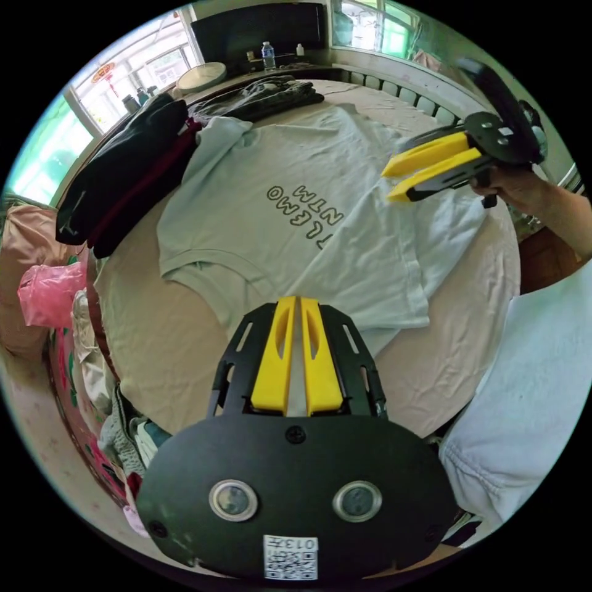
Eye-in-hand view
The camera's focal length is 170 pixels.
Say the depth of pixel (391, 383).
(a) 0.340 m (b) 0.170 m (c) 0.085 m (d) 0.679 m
(b) 0.170 m
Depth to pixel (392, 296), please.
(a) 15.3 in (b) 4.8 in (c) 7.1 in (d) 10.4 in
(c) 7.1 in
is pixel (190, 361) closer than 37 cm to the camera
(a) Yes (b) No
(a) Yes
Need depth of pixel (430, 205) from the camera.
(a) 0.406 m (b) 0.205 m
(b) 0.205 m
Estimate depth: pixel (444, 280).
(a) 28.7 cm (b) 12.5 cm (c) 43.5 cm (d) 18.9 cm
(d) 18.9 cm
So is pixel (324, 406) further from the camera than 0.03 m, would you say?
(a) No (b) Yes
(b) Yes
